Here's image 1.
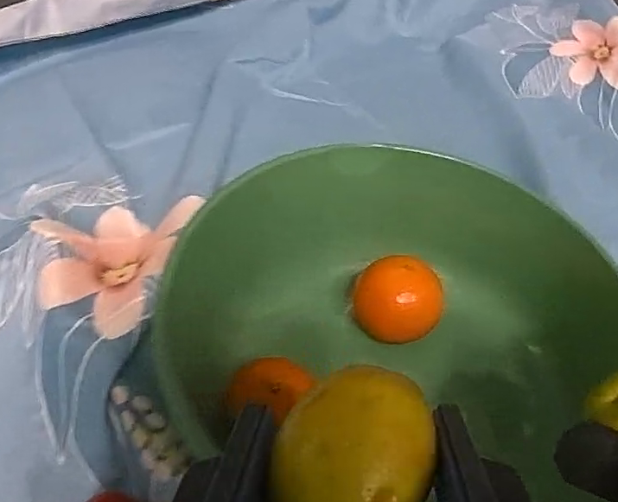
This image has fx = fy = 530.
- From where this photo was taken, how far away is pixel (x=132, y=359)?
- Depth: 211 millimetres.
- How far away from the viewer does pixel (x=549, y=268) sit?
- Looks like 251 millimetres.
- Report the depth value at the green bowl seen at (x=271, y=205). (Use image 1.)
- Estimated at 246 millimetres.
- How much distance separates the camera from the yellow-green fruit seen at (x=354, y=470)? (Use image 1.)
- The camera is 89 millimetres from the yellow-green fruit seen at (x=354, y=470).
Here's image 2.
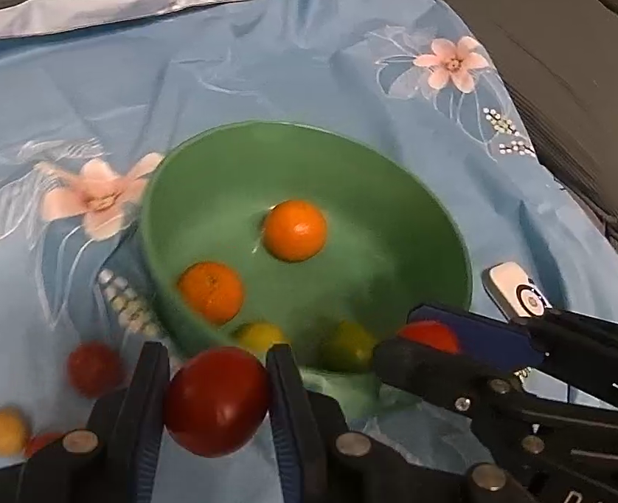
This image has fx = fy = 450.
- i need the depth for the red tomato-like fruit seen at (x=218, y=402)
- Its depth is about 98 millimetres.
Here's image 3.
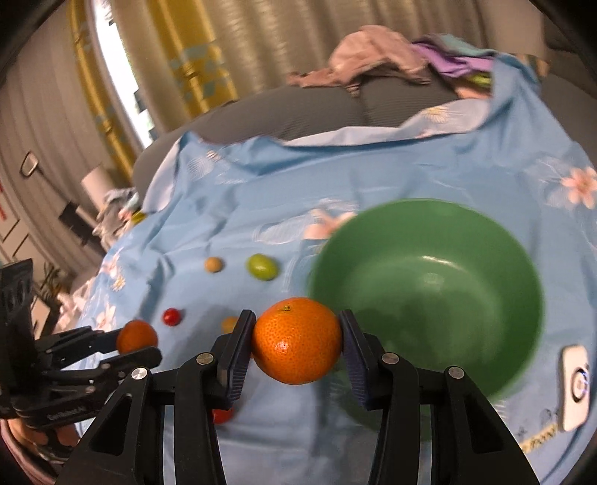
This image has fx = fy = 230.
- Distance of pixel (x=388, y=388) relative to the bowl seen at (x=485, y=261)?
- approx 202 millimetres
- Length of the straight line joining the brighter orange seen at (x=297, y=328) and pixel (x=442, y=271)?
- Somewhere around 204 millimetres.
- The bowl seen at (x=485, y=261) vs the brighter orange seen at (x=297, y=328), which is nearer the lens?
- The brighter orange is in front.
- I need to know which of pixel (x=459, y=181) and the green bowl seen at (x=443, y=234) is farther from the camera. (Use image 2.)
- Pixel (x=459, y=181) sits farther back.
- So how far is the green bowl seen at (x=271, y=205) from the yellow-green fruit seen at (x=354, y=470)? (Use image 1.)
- Estimated: 170 millimetres.
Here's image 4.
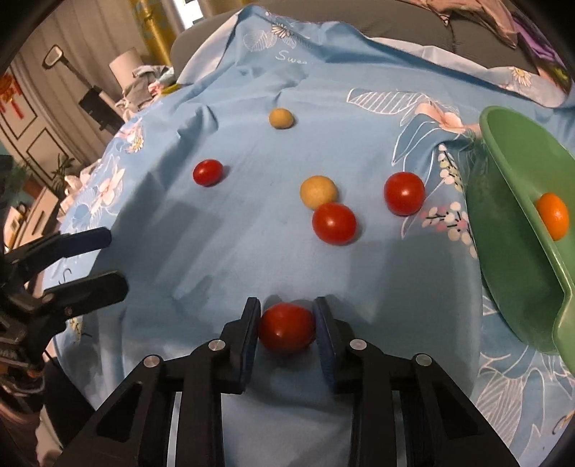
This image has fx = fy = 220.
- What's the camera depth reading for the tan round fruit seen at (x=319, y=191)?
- Maybe 146 millimetres.
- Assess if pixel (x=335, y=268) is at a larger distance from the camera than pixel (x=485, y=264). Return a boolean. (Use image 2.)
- False
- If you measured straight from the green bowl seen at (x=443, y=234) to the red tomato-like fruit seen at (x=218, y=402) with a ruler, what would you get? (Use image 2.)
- ~238 millimetres
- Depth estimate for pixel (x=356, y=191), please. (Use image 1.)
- 268 millimetres, roughly.
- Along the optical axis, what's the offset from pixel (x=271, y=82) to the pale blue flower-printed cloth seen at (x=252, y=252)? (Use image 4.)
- Close to -97 millimetres.
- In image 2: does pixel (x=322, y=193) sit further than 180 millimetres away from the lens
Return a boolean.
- True
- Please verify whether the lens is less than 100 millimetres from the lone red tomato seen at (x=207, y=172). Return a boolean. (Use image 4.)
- False
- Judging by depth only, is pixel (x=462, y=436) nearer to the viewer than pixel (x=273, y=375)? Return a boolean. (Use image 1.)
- True
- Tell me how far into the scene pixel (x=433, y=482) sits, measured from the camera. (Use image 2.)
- About 76 millimetres.
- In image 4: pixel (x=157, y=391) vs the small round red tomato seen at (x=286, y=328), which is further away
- The small round red tomato seen at (x=286, y=328) is the more distant one.
